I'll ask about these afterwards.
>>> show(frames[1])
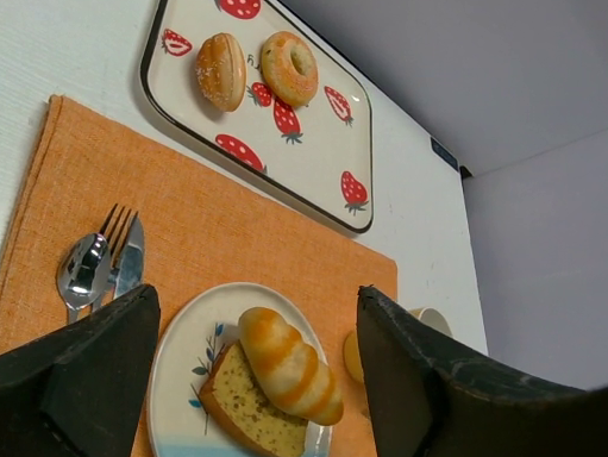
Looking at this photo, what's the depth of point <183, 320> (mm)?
375
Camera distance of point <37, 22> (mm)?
373
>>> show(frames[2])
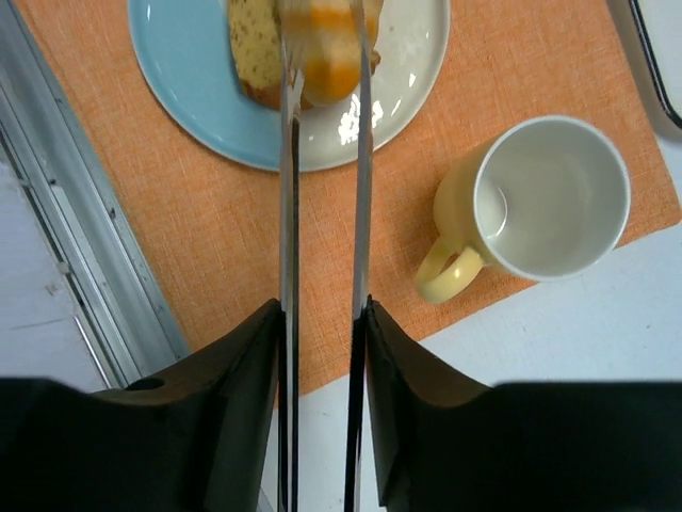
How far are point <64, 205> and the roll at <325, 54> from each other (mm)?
214
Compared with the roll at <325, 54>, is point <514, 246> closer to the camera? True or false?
false
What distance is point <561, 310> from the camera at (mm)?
317
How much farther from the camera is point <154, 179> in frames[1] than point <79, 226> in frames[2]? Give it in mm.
98
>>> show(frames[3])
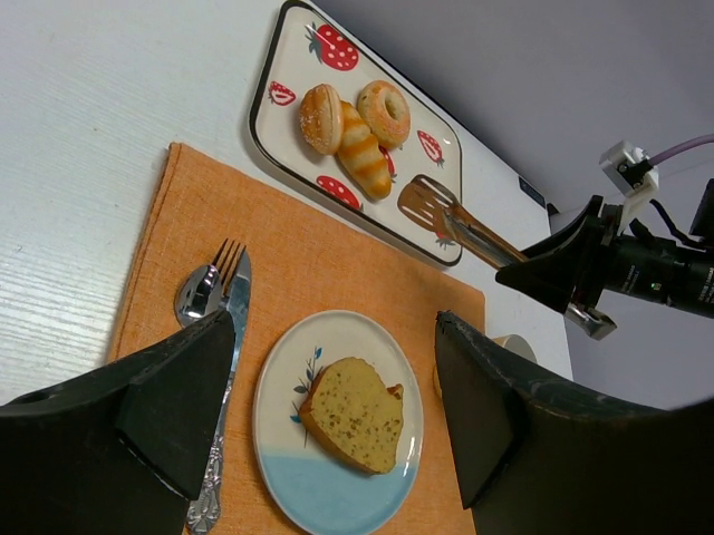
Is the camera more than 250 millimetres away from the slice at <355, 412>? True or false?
true
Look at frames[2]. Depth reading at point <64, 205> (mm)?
295
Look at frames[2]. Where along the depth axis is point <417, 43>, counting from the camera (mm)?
282
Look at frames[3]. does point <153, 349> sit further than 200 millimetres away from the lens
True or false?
false
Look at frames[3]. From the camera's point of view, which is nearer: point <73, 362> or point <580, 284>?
point <73, 362>
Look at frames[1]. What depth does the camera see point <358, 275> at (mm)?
578
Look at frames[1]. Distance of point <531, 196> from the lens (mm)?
935
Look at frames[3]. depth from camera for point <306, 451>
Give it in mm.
380
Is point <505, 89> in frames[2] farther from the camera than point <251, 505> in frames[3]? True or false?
false
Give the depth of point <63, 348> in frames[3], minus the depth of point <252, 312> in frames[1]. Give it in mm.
-84
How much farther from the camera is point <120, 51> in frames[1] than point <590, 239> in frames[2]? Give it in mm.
215
